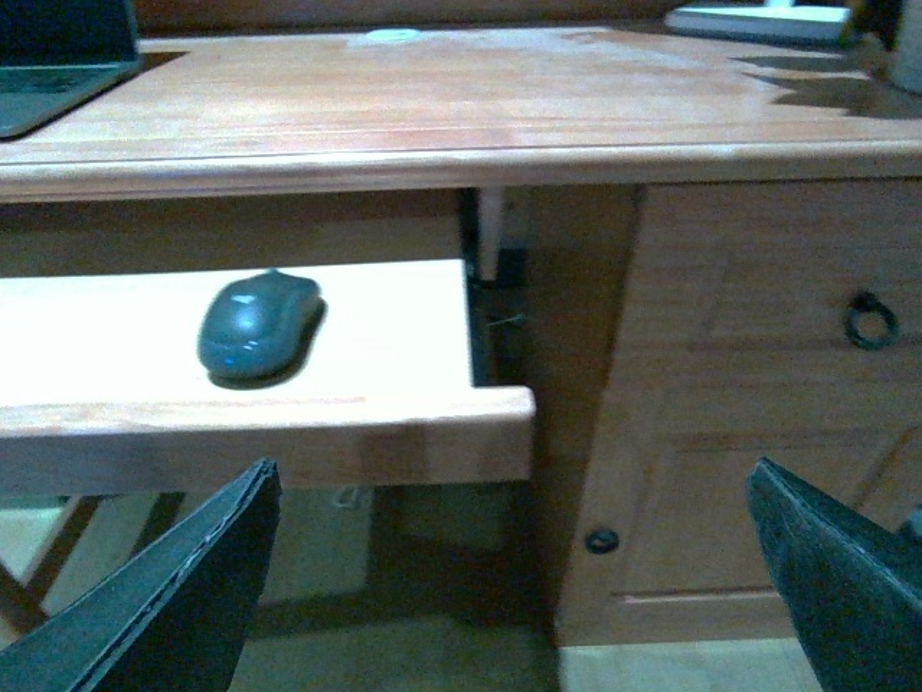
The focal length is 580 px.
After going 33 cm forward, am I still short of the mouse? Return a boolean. False
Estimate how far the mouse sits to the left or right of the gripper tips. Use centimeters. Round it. It comes to 11 cm to the left.
